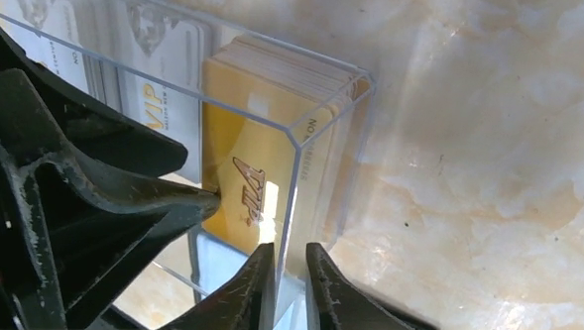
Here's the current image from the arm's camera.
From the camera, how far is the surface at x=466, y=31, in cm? 14.2 cm.
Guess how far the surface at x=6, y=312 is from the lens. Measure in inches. 4.6 in.
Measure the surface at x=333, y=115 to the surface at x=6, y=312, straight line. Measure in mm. 115 mm.
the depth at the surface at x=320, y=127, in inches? 5.9 in.
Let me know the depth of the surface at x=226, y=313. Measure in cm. 8.4 cm.
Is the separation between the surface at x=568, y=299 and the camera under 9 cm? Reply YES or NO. NO.
